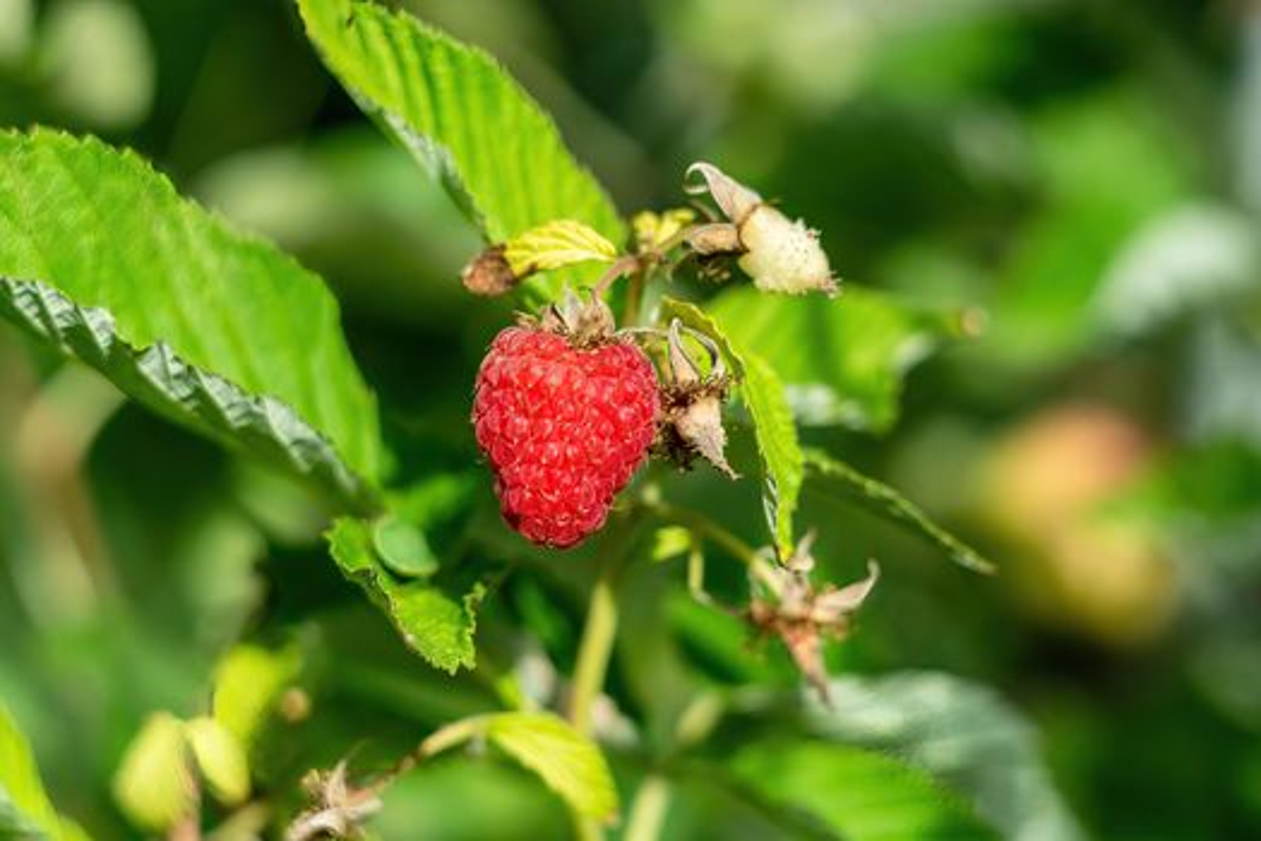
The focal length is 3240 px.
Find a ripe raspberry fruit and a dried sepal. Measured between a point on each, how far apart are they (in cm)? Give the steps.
Ripe raspberry fruit: pixel (563, 424), depth ≈ 32.4 cm
Dried sepal: pixel (808, 611), depth ≈ 34.2 cm
Difference in the image plane ≈ 3.2 cm
Depth difference = 34.2 - 32.4 = 1.8 cm
Distance = √(difference in the image plane² + depth difference²) = √(3.2² + 1.8²) = 3.7 cm
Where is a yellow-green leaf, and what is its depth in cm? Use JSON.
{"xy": [558, 760], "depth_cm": 33.8}
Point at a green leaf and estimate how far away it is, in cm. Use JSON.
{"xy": [839, 349], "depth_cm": 38.6}
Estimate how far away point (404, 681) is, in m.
0.418
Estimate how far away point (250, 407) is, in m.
0.338
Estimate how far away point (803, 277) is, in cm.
32.6
